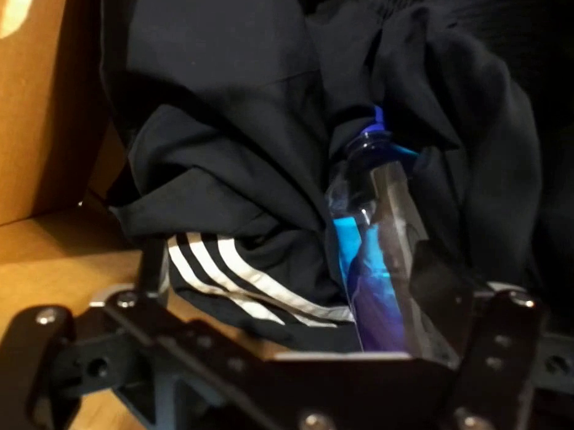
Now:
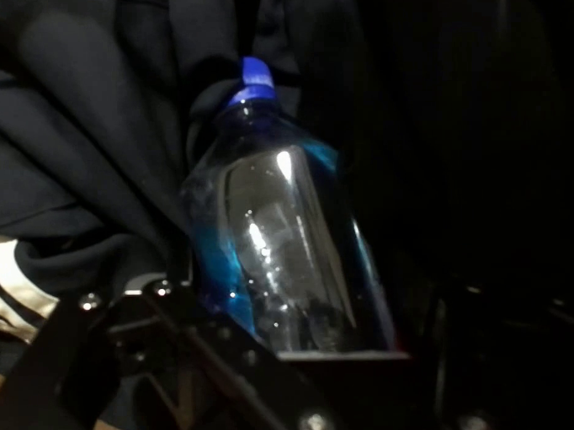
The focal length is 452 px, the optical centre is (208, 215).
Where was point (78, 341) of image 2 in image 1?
on the gripper
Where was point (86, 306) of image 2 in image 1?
on the gripper
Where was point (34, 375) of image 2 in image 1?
on the gripper
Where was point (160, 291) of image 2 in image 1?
on the gripper
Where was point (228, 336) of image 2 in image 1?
on the gripper
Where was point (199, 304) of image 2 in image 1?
on the gripper
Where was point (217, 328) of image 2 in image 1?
on the gripper
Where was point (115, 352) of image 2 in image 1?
on the gripper
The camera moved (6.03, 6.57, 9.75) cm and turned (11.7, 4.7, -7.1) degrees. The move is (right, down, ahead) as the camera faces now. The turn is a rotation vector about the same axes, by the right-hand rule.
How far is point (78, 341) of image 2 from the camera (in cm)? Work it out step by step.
Match in image 1: it moves with the camera, so can't triangulate
Estimated depth ≈ 9.8 cm
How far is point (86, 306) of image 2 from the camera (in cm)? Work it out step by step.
Match in image 1: it moves with the camera, so can't triangulate
Estimated depth ≈ 11.0 cm
